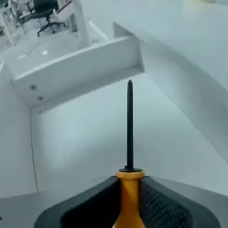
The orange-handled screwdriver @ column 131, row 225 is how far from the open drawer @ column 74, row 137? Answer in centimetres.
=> Roughly 17.7 cm.
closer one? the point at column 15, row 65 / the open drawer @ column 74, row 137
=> The open drawer @ column 74, row 137.
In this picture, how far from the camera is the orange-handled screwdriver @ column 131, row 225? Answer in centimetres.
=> Roughly 9.2 cm.
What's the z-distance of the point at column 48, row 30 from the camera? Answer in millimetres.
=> Roughly 2642 mm.
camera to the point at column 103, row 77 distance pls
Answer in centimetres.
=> Roughly 33.1 cm.
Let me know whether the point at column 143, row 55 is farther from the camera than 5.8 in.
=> Yes.
